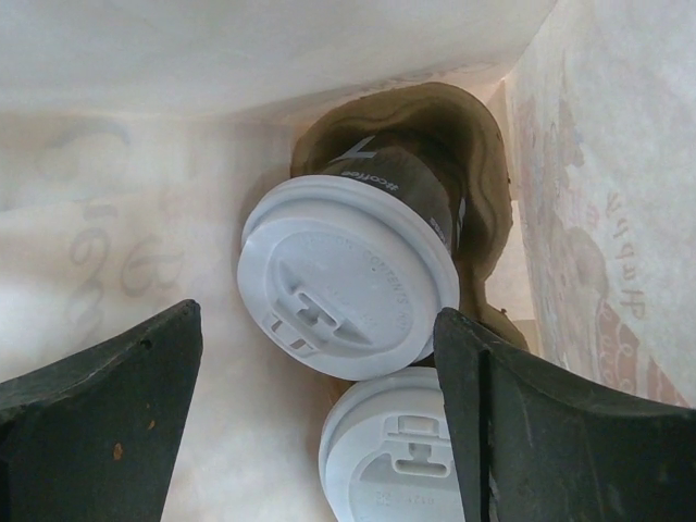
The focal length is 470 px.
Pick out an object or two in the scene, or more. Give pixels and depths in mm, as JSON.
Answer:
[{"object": "brown cardboard carrier", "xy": [484, 164], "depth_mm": 236}]

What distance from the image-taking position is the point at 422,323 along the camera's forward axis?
0.178m

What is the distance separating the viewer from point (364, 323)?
191 millimetres

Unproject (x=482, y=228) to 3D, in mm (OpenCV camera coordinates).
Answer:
(70, -17, 245)

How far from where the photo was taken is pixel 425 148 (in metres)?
0.229

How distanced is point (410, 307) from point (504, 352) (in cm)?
7.5

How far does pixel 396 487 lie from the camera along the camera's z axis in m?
0.210

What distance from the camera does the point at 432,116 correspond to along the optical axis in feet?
0.757

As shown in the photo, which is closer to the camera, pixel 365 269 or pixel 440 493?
pixel 365 269

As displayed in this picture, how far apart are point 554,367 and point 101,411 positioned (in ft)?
0.291

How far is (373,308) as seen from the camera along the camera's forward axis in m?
0.184

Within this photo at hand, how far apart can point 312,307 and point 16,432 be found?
0.138m

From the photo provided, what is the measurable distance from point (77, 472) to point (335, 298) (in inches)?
4.75

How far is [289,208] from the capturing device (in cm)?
17.6

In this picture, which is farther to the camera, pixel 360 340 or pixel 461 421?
pixel 360 340

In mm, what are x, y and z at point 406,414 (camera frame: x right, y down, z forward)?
(24, 63, 192)

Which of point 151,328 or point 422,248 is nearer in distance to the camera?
point 151,328

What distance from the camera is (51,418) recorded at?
71mm
